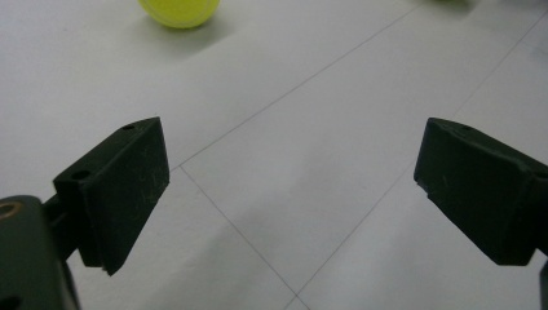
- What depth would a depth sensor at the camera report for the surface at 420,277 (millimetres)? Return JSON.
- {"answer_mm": 136}
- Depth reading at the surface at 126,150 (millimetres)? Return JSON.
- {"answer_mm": 74}
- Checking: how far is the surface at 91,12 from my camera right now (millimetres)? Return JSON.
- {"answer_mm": 232}
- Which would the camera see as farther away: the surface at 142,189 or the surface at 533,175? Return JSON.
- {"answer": "surface at 142,189"}
